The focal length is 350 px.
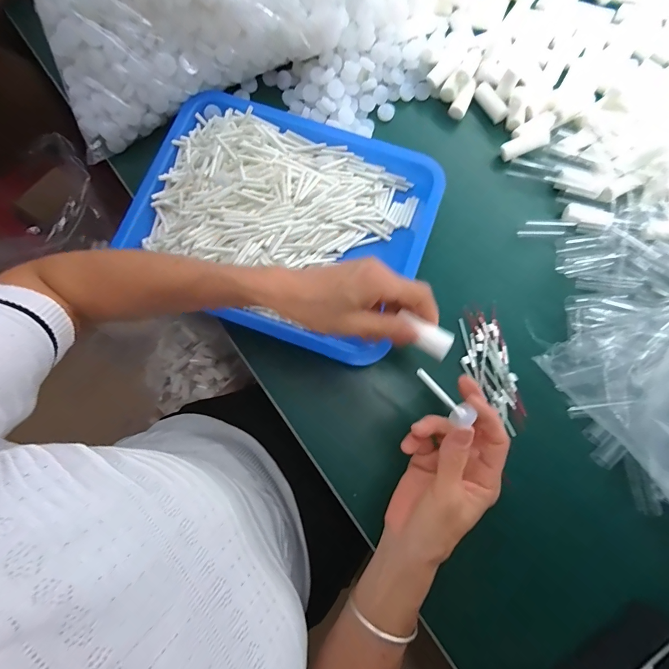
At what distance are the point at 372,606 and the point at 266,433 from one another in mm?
256

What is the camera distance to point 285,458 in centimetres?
50.1

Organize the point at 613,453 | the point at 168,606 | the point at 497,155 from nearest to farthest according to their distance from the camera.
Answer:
the point at 168,606, the point at 613,453, the point at 497,155

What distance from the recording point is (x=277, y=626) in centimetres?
26.6

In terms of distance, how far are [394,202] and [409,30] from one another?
0.219 m

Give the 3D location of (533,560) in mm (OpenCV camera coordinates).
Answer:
(239, 271, 424)

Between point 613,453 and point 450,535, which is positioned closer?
point 450,535

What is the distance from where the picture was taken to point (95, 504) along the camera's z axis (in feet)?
0.726

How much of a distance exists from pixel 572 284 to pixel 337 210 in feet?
0.960

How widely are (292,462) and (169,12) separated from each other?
21.46 inches

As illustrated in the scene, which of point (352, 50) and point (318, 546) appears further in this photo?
point (318, 546)

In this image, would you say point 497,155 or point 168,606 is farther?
point 497,155

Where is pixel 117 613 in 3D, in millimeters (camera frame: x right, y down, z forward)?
(-117, 150, 190)

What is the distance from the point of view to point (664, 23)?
0.460 metres

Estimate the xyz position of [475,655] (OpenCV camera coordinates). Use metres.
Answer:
(0.162, 0.370, 0.406)

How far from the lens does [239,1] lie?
0.373m

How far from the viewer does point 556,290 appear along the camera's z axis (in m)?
0.431

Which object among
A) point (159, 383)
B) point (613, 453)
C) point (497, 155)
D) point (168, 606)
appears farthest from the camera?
point (159, 383)

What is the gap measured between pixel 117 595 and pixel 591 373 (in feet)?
1.411

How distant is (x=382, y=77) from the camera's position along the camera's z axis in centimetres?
45.2

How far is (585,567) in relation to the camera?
38.1cm

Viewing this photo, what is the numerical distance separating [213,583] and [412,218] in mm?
405

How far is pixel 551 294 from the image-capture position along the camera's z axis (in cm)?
43.6
